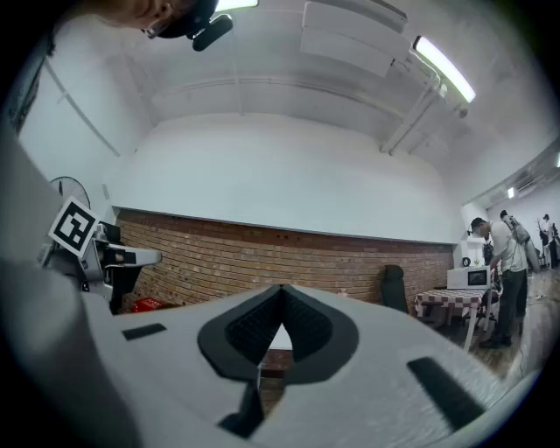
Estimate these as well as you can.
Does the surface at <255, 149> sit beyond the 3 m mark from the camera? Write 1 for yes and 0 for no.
0
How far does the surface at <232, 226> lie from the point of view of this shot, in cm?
About 122.9 cm from the camera.
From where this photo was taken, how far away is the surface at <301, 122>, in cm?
164.3 cm, roughly.
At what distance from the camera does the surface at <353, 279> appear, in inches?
Maybe 44.2 in.
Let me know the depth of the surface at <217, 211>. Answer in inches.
Its depth is about 44.1 in.
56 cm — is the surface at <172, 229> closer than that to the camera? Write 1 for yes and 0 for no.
0
